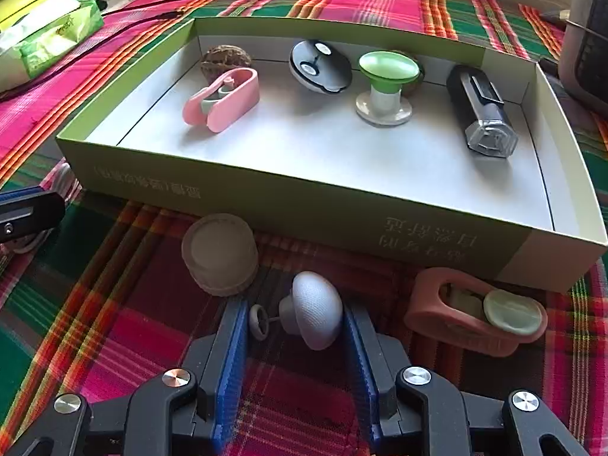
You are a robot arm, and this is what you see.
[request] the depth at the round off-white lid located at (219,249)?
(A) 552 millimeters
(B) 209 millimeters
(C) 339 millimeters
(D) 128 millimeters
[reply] D
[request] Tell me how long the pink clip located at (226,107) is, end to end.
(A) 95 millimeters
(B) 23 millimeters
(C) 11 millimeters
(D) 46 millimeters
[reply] D
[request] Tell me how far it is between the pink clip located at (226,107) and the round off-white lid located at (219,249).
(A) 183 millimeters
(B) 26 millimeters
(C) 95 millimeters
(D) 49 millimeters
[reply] C
